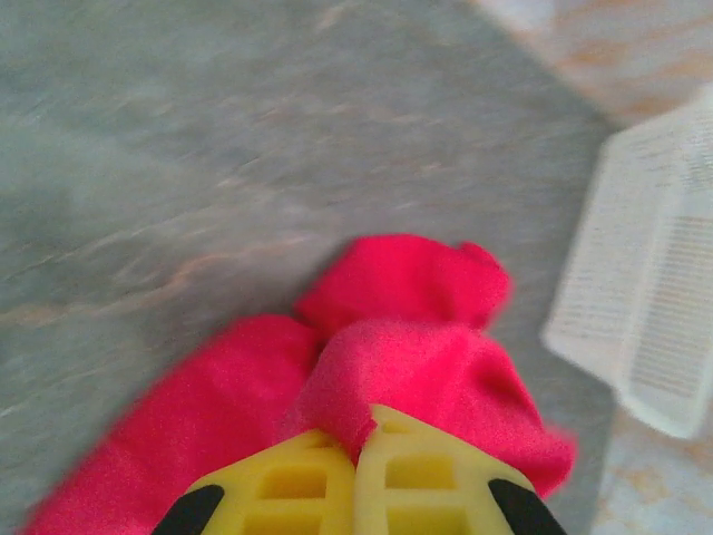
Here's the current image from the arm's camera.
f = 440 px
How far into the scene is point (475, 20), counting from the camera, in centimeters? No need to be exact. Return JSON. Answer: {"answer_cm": 38}
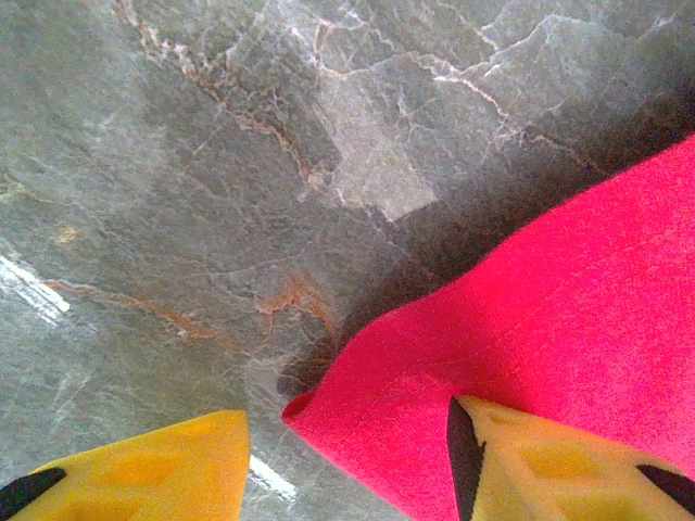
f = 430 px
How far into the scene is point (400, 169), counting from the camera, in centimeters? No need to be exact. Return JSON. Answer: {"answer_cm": 9}
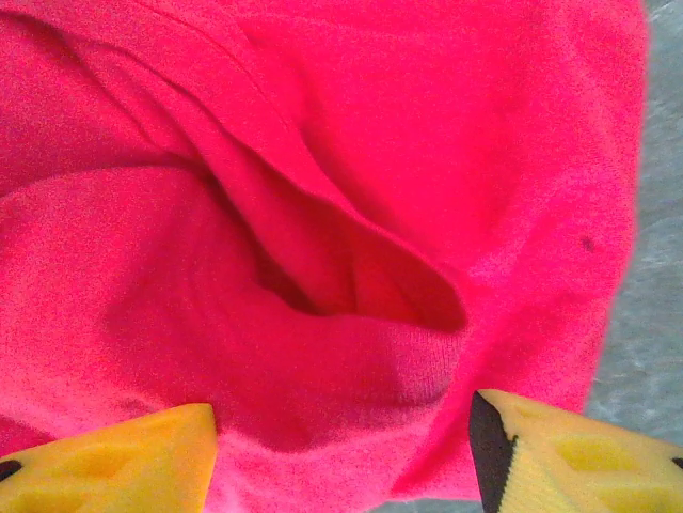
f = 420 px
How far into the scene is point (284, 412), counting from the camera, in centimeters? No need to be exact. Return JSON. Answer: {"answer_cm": 11}
